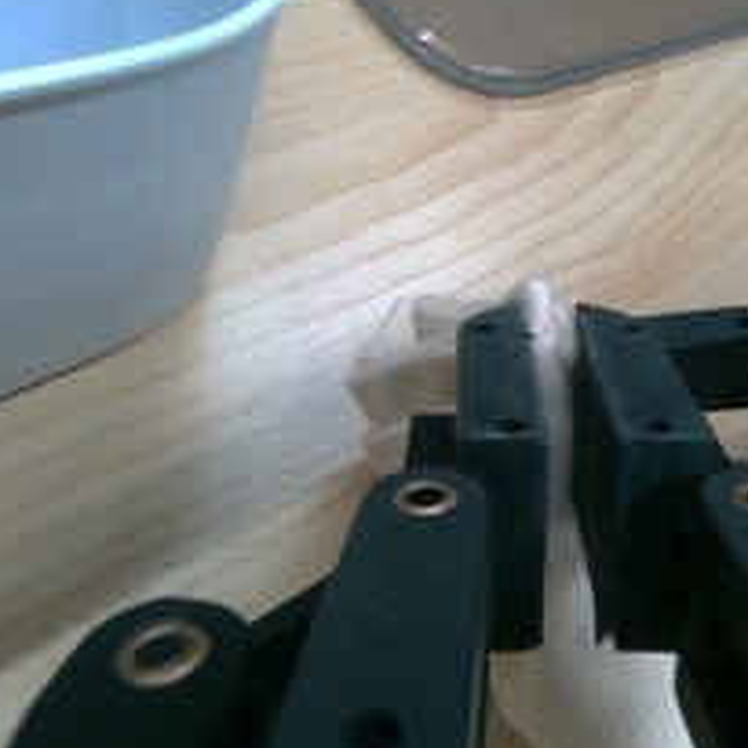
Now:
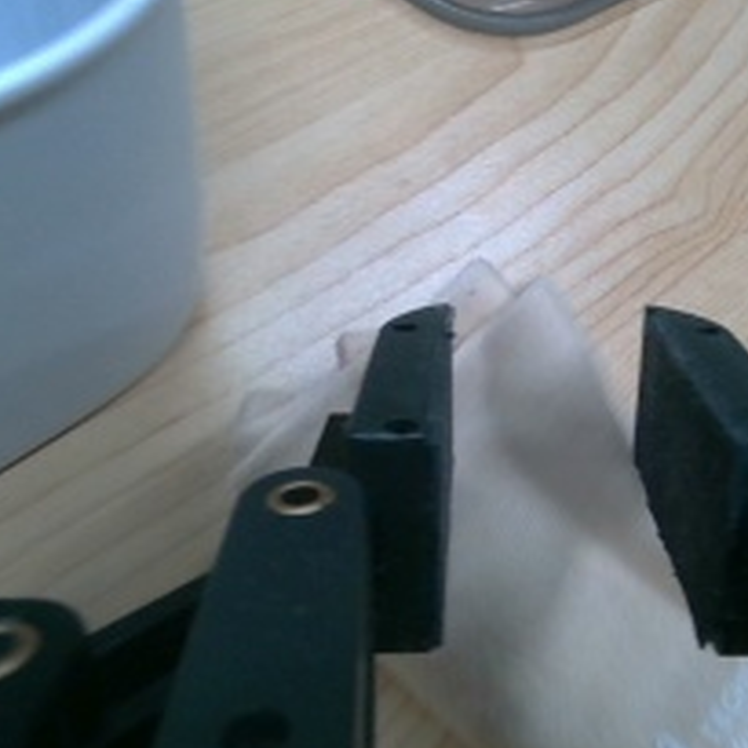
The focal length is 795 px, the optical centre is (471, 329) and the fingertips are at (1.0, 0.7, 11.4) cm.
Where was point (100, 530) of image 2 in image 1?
[99, 458]
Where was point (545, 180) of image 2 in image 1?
[508, 219]
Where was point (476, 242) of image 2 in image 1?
[446, 261]
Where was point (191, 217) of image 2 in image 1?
[227, 197]
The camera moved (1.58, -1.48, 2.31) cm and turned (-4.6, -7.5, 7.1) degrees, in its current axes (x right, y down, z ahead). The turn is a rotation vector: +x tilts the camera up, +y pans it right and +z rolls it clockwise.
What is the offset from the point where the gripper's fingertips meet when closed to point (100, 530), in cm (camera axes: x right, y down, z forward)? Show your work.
Same point in image 1: (99, 458)
Lens distortion: small
Corrected for the turn = (99, 458) rotated by (4.6, 7.5, -7.1) degrees = (236, 425)
Shift in x = 236 - 100 = 136 px
Pixels from centre = 236 - 471 = -235 px
Depth = (focal length × move right - pixels from centre × move ahead) / shift = (795 × 1.58 - (-235) × 2.31) / 136 = (1256.1 - (-542.85)) / 136 = 1798.95 / 136 = 13.2 cm
Right of the camera = (x - centre x) × depth / focal length = (100 - 471) × 13.2 / 795 = -6.2 cm
Down from the camera = (y - centre y) × depth / focal length = (530 - 329) × 13.2 / 795 = 3.3 cm
Offset = (right, down, depth) - fingertips = (-6.2, 3.3, 13.2) - (1.0, 0.7, 11.4) = (-7.2, 2.6, 1.8) cm
Between the fingers? no
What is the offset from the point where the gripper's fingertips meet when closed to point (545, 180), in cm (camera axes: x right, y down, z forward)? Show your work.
Same point in image 1: (508, 219)
Lens distortion: small
Corrected for the turn = (508, 219) rotated by (4.6, 7.5, -7.1) degrees = (596, 141)
Shift in x = 596 - 545 = 51 px
Pixels from centre = 596 - 471 = 125 px
Depth = (focal length × move right - pixels from centre × move ahead) / shift = (795 × 1.58 - 125 × 2.31) / 51 = (1256.1 - 288.75) / 51 = 967.35 / 51 = 19.0 cm
Right of the camera = (x - centre x) × depth / focal length = (545 - 471) × 19.0 / 795 = 1.8 cm
Down from the camera = (y - centre y) × depth / focal length = (180 - 329) × 19.0 / 795 = -3.6 cm
Offset = (right, down, depth) - fingertips = (1.8, -3.6, 19.0) - (1.0, 0.7, 11.4) = (0.8, -4.3, 7.6) cm
Between the fingers? no
